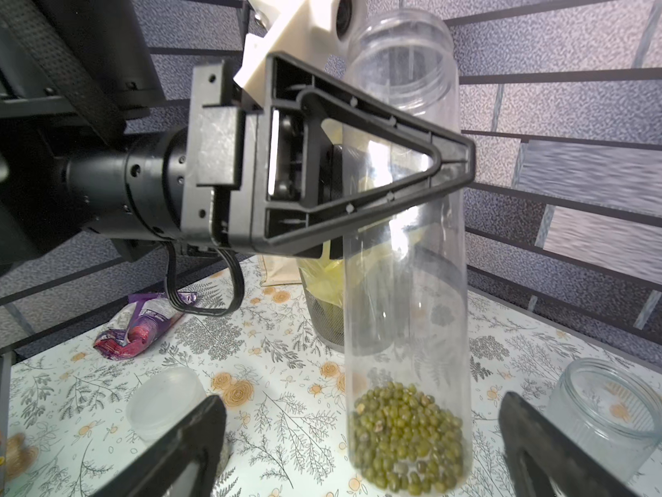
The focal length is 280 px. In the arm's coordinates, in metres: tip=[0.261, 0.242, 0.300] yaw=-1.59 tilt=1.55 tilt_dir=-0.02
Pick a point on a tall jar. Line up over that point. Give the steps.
Tall jar: at (427, 413)
Going straight down, the gripper lands at: (362, 453)
Error right in the picture ≈ 0.025 m
Error up in the picture ≈ 0.007 m
Picture right, in the arm's axes = (cos(yaw), sin(yaw)) = (cos(-1.59), sin(-1.59)) = (-0.019, -1.000)
Picture up, in the arm's axes = (-sin(yaw), cos(yaw)) = (1.000, -0.019)
Move = error right · picture right + error up · picture up = 0.025 · (-0.019, -1.000) + 0.007 · (1.000, -0.019) = (0.007, -0.025) m
Target = tip + move = (0.261, 0.242) + (0.007, -0.025) = (0.268, 0.217) m
Distance to move = √(0.007² + (-0.025)²) = 0.026 m
Lined up before the move (within 0.02 m)? 0.026 ≥ 0.02, so no
